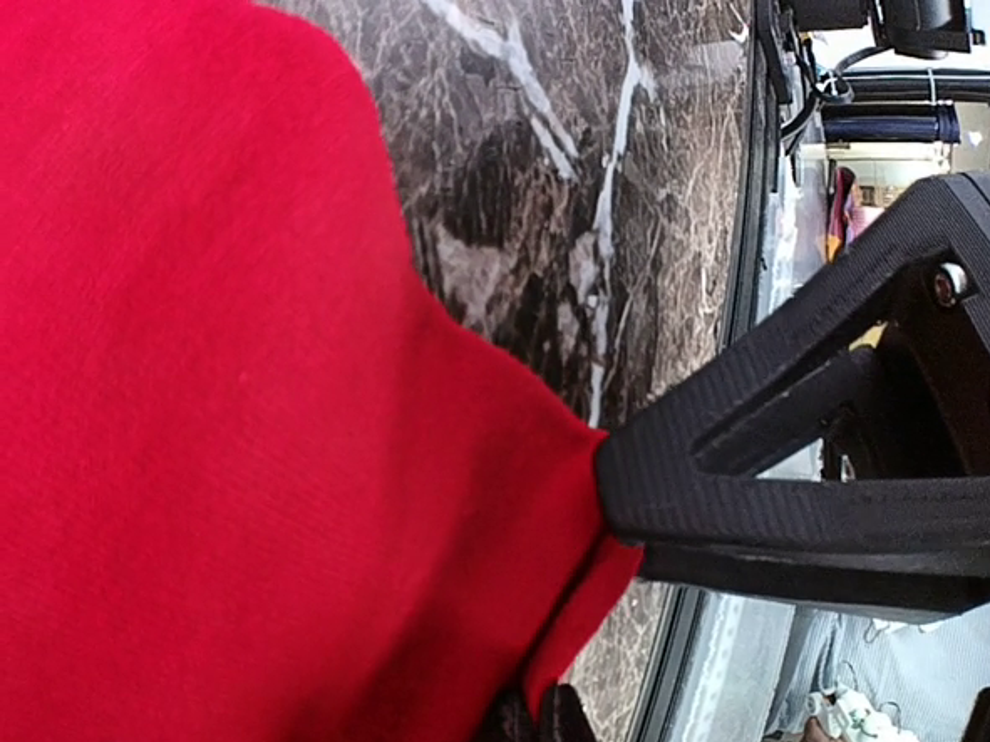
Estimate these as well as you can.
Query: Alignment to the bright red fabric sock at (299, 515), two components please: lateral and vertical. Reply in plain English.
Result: It needs 0.9 inches left and 2.2 inches up.
